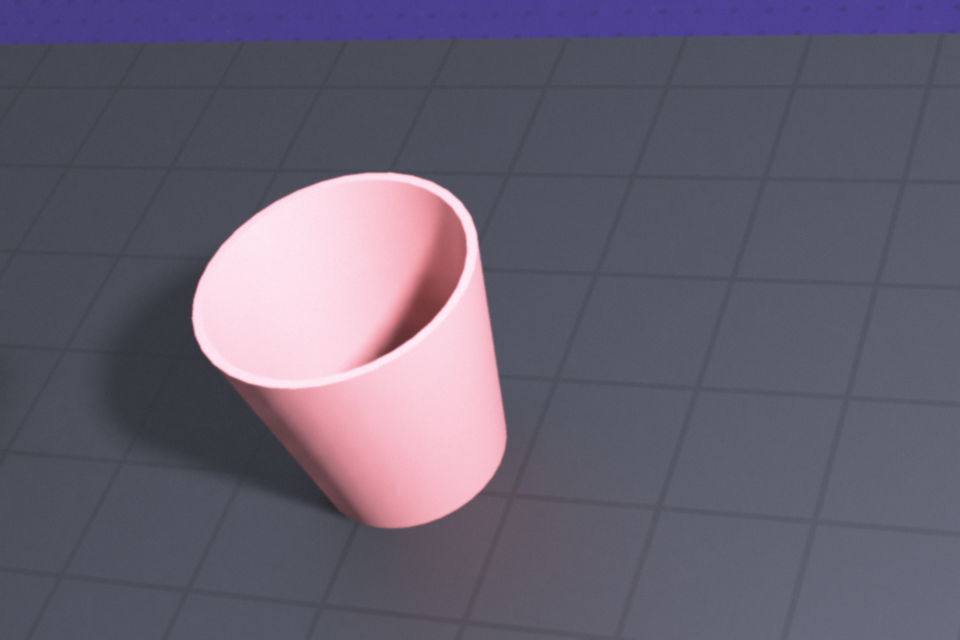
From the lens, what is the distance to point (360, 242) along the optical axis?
65.9 cm

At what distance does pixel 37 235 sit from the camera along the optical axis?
0.811m

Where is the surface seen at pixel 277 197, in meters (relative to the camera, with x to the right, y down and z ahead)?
(-0.078, -0.047, 0.786)

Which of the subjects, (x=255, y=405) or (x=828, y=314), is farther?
(x=828, y=314)

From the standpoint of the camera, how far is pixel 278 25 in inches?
82.37

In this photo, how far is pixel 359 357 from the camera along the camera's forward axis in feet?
2.239

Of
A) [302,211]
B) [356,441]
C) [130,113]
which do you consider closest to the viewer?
[356,441]

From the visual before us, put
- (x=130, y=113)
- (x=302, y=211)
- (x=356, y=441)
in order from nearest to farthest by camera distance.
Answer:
(x=356, y=441) → (x=302, y=211) → (x=130, y=113)

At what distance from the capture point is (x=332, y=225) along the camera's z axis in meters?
0.655

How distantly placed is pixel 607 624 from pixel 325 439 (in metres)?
0.100

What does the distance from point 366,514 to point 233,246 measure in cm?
9.4

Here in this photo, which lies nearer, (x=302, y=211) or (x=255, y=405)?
(x=255, y=405)

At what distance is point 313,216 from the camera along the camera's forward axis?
652mm

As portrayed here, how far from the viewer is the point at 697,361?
667 millimetres

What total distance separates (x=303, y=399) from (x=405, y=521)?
7.5 centimetres

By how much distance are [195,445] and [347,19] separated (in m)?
1.406

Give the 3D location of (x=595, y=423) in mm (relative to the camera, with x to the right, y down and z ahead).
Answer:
(37, 33, 660)

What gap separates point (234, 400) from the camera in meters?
0.714

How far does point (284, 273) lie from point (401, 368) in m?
0.083

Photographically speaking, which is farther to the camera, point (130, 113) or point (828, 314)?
point (130, 113)

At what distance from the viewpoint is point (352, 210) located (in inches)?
25.68

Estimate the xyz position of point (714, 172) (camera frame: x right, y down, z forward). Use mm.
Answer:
(83, -52, 728)

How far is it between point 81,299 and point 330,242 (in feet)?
0.514
